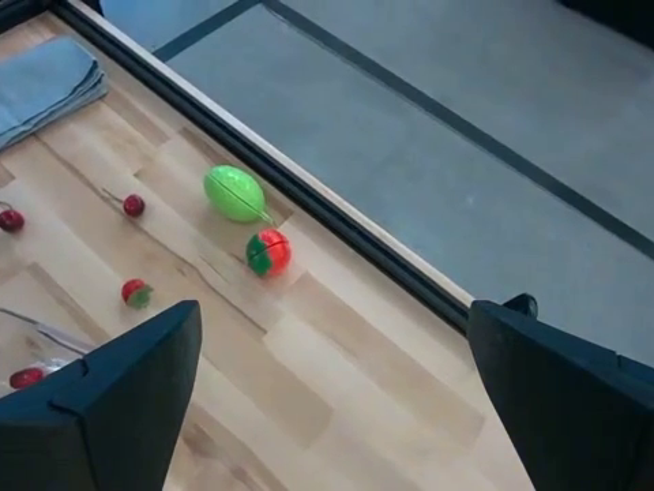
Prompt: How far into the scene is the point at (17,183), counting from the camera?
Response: I'd say 45.8 cm.

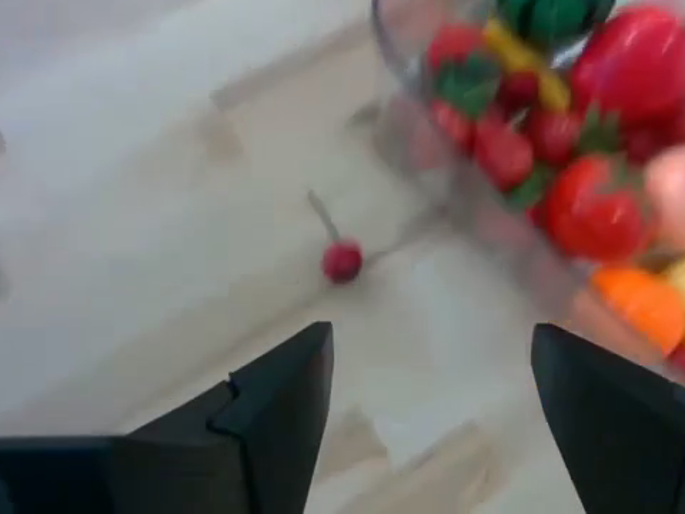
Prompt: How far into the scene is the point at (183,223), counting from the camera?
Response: I'd say 24.4 cm.

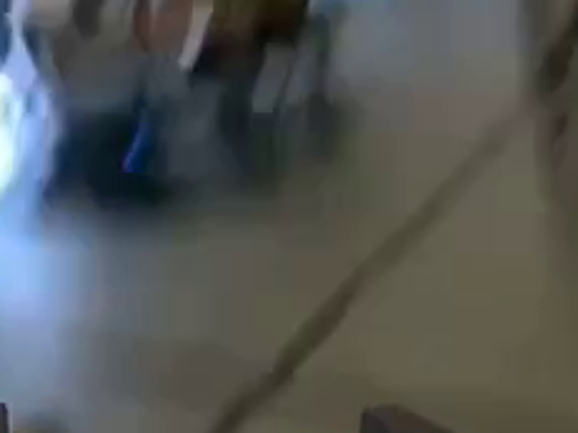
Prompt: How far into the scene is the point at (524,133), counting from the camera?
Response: I'd say 337.0 cm.

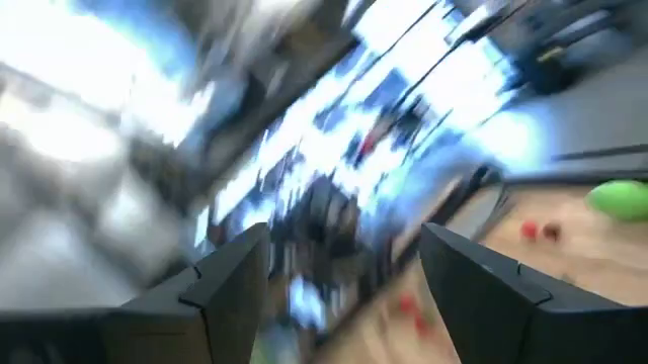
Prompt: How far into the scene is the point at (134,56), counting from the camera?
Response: I'd say 274.4 cm.

